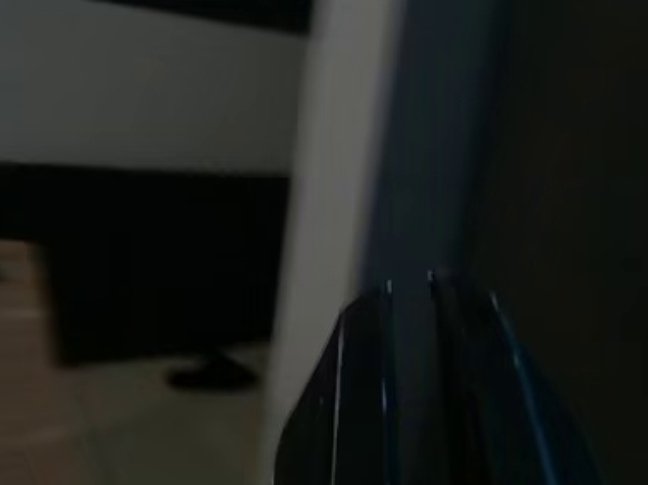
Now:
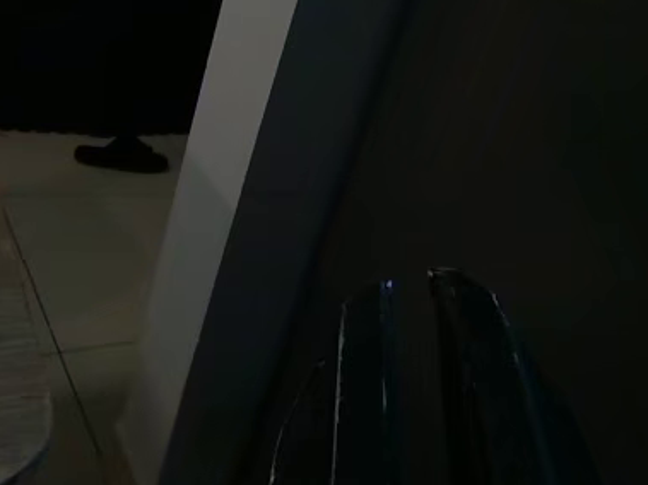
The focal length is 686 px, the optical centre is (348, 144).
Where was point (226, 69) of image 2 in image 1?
[298, 311]
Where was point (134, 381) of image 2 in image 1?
out of view
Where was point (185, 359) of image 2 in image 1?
out of view
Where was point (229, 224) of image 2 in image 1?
hidden
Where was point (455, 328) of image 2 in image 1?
on the gripper
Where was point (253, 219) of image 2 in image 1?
hidden
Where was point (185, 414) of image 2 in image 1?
out of view
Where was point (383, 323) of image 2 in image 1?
on the gripper
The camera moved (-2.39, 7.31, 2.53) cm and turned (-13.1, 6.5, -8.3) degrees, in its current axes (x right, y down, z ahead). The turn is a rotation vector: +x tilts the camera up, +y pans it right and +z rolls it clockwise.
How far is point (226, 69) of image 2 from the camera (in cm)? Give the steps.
In image 1: (298, 311)
Lens distortion: small
Corrected for the turn = (298, 311) rotated by (13.1, -6.5, 8.3) degrees = (209, 138)
Disparity in y = 138 − 69 = 69 px
Pixels from centre = 138 − 144 = -6 px
Depth = (focal length × move down − pixels from centre × move ahead) / disparity = (686 × 7.31 − (-6) × 2.53) / 69 = (5014.66 − (-15.18)) / 69 = 5029.84 / 69 = 72.9 cm
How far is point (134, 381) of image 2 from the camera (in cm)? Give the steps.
In image 1: out of view, so can't triangulate
Depth by eye ≈ 87.9 cm
